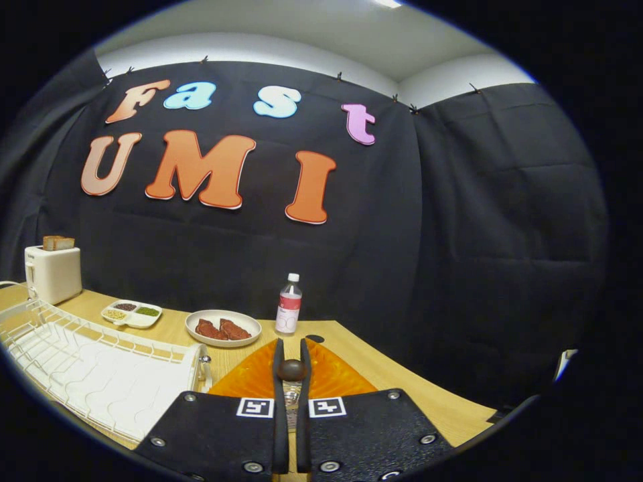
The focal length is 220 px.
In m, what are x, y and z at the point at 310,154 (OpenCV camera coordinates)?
(-0.031, -0.366, 0.750)

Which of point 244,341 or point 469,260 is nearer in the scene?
point 244,341

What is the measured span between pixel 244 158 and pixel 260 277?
1.516 ft

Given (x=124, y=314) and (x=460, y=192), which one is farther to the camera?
(x=460, y=192)

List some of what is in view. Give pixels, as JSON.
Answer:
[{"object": "spoon", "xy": [292, 370]}, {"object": "orange plate", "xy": [325, 382]}]

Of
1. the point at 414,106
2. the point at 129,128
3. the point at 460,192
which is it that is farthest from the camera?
the point at 414,106

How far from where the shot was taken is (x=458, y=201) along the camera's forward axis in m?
0.772

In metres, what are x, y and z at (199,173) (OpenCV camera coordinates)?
(-0.386, -0.261, 0.599)

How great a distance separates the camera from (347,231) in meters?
0.799

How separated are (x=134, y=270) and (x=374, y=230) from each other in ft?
2.879

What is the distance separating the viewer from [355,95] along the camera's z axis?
0.858m

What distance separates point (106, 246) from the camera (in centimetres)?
46.4

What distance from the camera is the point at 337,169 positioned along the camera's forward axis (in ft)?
2.599

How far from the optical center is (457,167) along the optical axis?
78.0cm

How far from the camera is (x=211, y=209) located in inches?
24.33

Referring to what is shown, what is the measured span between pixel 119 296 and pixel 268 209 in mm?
635

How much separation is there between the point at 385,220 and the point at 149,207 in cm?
86.2

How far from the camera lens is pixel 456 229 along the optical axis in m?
0.767
